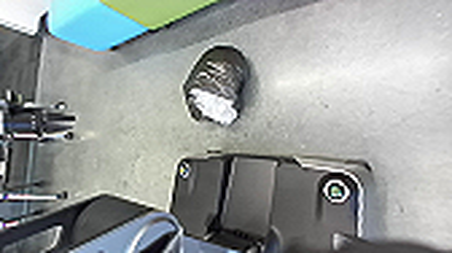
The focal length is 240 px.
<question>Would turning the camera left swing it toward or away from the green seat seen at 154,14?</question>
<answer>toward</answer>
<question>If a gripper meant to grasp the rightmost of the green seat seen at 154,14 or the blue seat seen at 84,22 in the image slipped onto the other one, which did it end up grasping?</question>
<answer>the blue seat</answer>
